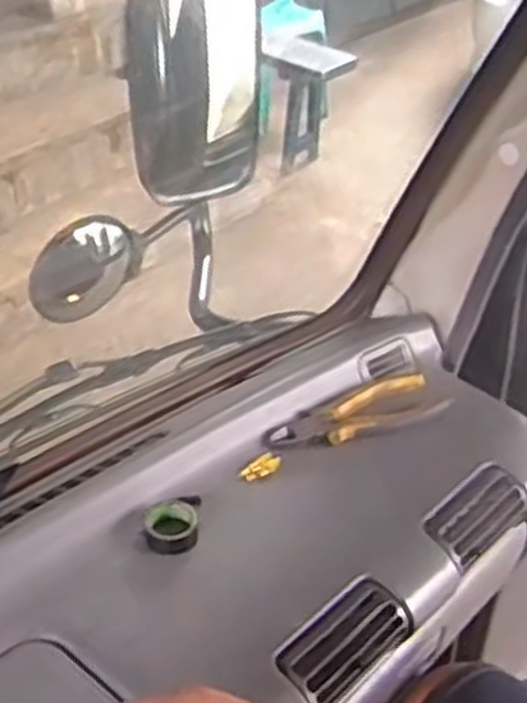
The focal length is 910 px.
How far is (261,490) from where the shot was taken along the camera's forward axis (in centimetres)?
72.6

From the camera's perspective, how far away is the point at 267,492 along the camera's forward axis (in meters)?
0.726

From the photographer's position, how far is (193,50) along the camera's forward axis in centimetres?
130.7

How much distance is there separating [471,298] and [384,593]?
329 mm

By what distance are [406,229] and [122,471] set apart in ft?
1.191

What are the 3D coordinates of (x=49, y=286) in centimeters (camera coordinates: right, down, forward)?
(-25.2, -7.4, 108.7)

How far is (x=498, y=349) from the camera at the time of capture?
35.83 inches

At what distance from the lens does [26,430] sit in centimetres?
75.6

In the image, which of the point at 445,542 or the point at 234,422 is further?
the point at 234,422

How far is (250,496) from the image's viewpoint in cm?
71.9

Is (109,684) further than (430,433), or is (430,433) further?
(430,433)

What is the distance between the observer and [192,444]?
0.753 metres

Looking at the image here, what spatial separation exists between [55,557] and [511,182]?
483 mm

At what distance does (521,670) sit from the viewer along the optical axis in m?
1.463

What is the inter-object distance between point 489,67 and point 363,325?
0.254 m

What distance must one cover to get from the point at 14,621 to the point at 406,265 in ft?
1.680

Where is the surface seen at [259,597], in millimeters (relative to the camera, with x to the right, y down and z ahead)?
(-3, 177, 640)

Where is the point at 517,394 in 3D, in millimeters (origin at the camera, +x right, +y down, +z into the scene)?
(265, 46, 952)

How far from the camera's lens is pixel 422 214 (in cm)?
86.7

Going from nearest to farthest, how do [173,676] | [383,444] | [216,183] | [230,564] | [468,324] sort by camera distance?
1. [173,676]
2. [230,564]
3. [383,444]
4. [468,324]
5. [216,183]

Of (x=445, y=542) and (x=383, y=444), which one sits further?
(x=383, y=444)

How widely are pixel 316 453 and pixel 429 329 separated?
0.196 meters

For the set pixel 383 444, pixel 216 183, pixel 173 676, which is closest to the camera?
pixel 173 676
